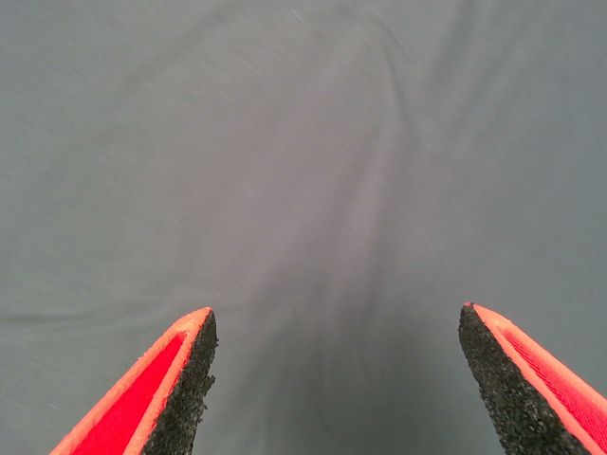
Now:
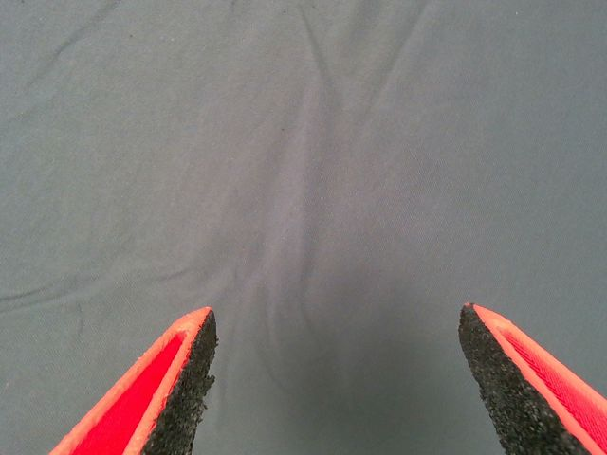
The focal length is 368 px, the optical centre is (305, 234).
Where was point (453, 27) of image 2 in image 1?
[539, 74]
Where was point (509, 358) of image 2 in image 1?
on the gripper
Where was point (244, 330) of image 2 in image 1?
[297, 371]
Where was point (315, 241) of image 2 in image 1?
[379, 284]
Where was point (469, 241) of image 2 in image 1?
[539, 296]
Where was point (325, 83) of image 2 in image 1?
[403, 123]
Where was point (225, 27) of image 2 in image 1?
[307, 59]
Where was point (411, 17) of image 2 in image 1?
[496, 61]
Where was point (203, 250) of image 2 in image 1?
[264, 285]
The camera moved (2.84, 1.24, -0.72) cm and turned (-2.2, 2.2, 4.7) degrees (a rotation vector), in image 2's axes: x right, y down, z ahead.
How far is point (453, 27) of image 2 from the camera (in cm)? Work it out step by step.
Same point in image 1: (539, 74)
Lens distortion: small
With the camera's turn undone = (539, 74) rotated by (2.2, -2.2, -4.7) degrees = (509, 43)
Parallax in x = 509 - 453 = 56 px
Pixels from centre = 509 - 305 = 204 px
Depth = (focal length * move right - pixels from centre * move ahead) / parallax = (368 * 2.84 - 204 * (-0.72)) / 56 = (1045.12 - (-146.88)) / 56 = 1192 / 56 = 21.3 cm
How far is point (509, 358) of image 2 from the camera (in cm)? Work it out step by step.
Same point in image 1: it moves with the camera, so can't triangulate
Depth ~ 7.5 cm
